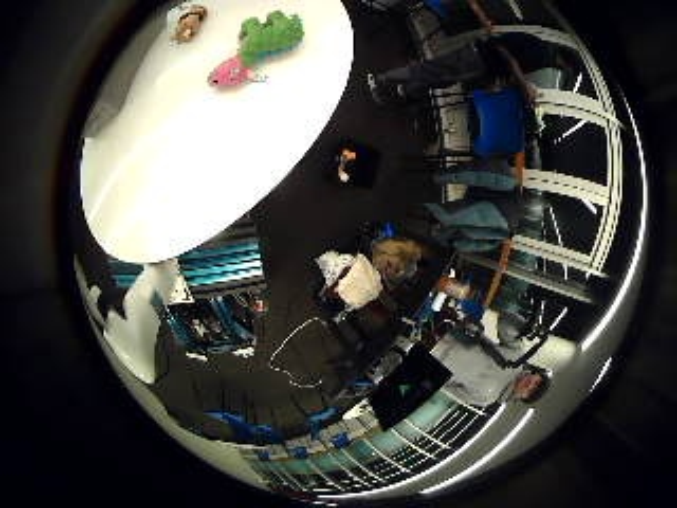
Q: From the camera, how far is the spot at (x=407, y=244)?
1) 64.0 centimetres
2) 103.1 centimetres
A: 2
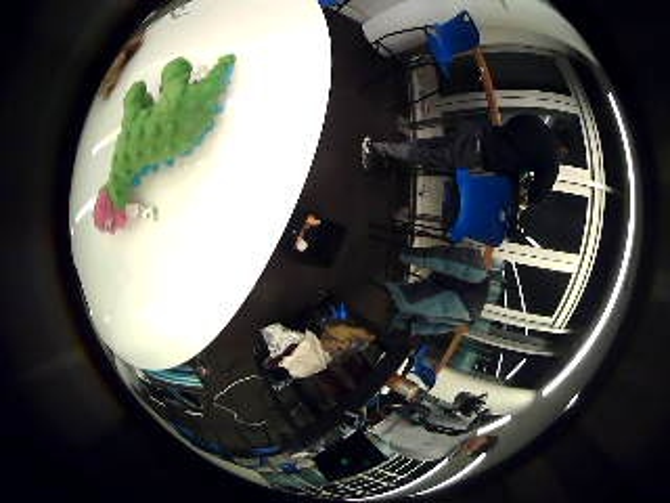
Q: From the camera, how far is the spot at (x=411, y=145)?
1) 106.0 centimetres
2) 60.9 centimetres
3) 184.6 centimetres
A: 1
